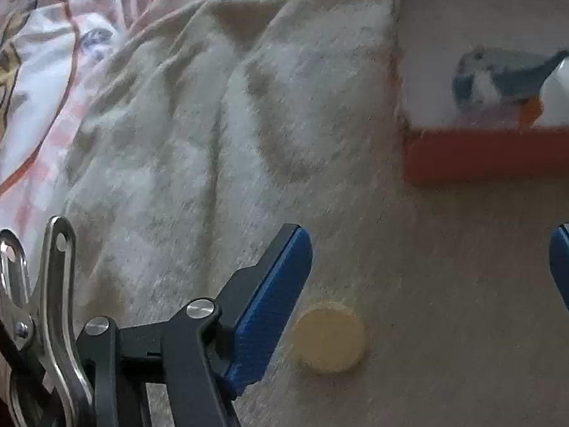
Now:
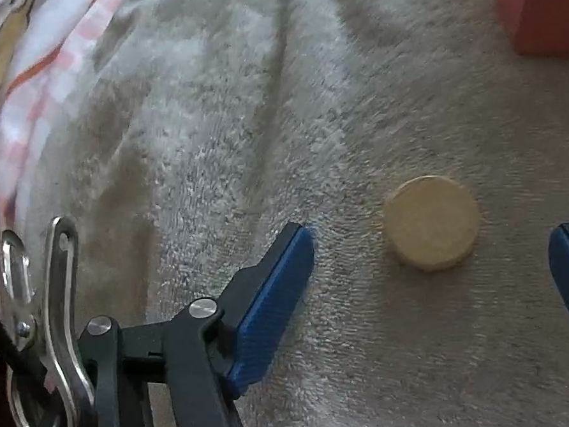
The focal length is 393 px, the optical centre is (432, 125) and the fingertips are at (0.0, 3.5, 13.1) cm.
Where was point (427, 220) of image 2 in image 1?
[326, 338]
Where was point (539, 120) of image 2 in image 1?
[424, 248]
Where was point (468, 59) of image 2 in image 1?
[366, 191]
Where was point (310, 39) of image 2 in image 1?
[234, 180]
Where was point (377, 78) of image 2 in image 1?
[290, 212]
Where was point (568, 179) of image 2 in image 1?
[449, 297]
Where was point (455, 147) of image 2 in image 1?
[351, 275]
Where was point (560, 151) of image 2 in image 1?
[442, 274]
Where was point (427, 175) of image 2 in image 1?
[326, 301]
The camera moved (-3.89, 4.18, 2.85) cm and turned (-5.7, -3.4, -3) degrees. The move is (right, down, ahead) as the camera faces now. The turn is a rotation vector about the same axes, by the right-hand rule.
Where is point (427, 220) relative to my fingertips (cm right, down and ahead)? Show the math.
In image 1: (326, 338)
Lens distortion: too large to triangulate
Depth: about 12.6 cm
Right of the camera = (x - centre x) * depth / focal length = (427 - 432) * 12.6 / 393 = -0.2 cm
Down from the camera = (y - centre y) * depth / focal length = (220 - 125) * 12.6 / 393 = 3.0 cm
From the fingertips = (right, down, depth) - fingertips = (-0.2, 3.0, 12.6) - (0.0, 3.5, 13.1) = (-0.2, -0.5, -0.5) cm
Between the fingers? yes
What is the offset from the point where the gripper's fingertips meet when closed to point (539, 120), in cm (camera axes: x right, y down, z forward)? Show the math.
In image 1: (424, 248)
Lens distortion: small
Without the rotation = (424, 248) rotated by (5.7, 3.4, 3) degrees = (442, 206)
Shift in x = 442 - 539 = -97 px
Pixels from centre = 442 - 432 = 10 px
Depth = (focal length * move right - pixels from centre * move ahead) / shift = (393 * (-3.89) - 10 * 2.85) / (-97) = (-1528.77 - 28.5) / (-97) = -1557.27 / (-97) = 16.1 cm
Right of the camera = (x - centre x) * depth / focal length = (539 - 432) * 16.1 / 393 = 4.4 cm
Down from the camera = (y - centre y) * depth / focal length = (120 - 125) * 16.1 / 393 = -0.2 cm
From the fingertips = (right, down, depth) - fingertips = (4.4, -0.2, 16.1) - (0.0, 3.5, 13.1) = (4.4, -3.7, 3.0) cm
Between the fingers? no
